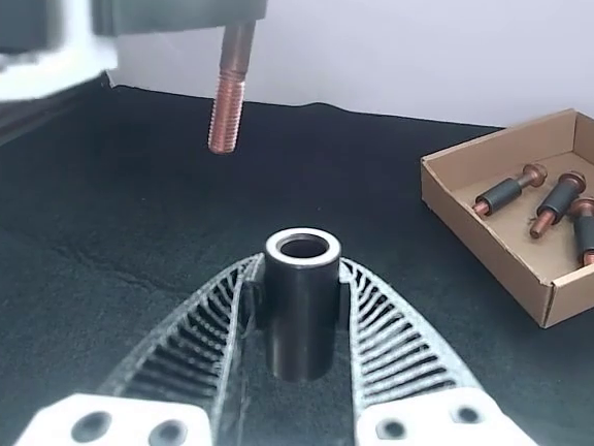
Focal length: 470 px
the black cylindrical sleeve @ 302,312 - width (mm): 21
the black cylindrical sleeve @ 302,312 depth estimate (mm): 120
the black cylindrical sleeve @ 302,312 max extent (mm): 43
